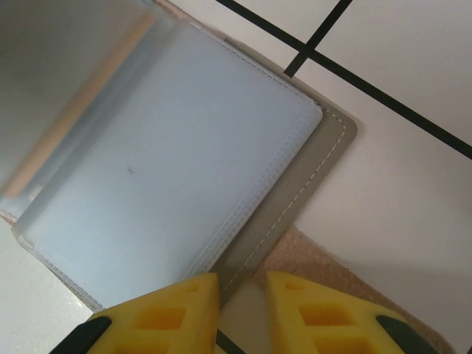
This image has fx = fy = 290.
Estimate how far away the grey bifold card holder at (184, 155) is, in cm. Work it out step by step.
True size ≈ 10.3 cm
Edge pixels: (78, 294), (254, 59)
Size in pixels = √((254 − 78)² + (294 − 59)²) = 294 px
Distance = focal length × true size / size in pixels = 290 × 10.3 / 294 = 10.2 cm
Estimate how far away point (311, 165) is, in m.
0.101
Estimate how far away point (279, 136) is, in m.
0.102
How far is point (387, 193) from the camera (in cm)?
9.7
